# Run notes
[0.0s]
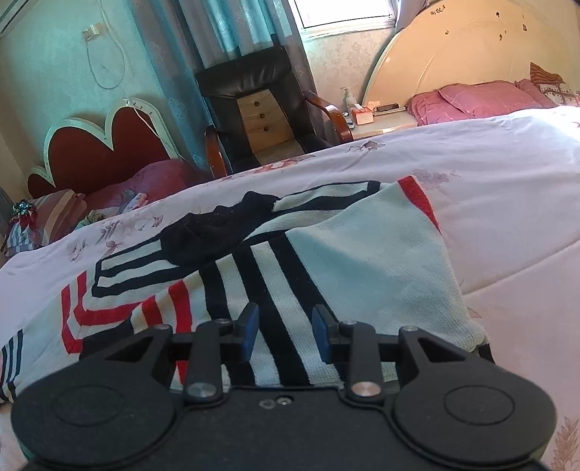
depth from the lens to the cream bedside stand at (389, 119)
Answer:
1.311m.
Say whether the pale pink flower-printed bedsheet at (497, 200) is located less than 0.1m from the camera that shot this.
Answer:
No.
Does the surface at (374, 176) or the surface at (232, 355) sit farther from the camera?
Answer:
The surface at (374, 176).
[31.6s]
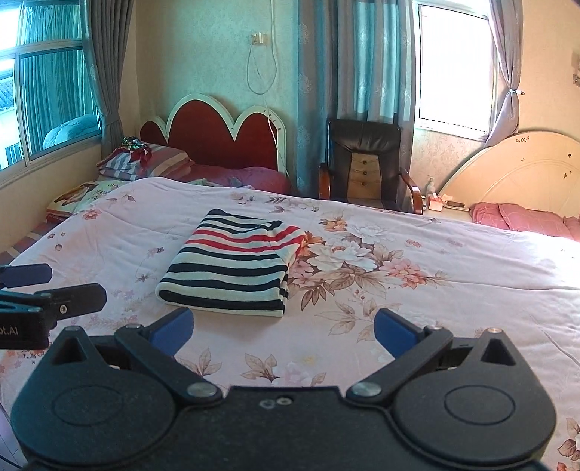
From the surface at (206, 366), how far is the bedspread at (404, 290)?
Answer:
0.347m.
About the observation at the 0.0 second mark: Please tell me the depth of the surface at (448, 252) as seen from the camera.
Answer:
0.207m.
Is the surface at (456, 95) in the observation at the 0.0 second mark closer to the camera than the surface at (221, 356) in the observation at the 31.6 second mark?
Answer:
No.
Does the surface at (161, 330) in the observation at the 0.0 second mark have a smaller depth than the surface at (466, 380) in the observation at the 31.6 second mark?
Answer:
No.
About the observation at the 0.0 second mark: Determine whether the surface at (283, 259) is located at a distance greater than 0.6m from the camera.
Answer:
No.
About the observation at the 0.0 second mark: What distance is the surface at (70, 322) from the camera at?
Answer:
0.267m.
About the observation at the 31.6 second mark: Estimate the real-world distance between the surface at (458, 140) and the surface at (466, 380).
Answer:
1.972m.
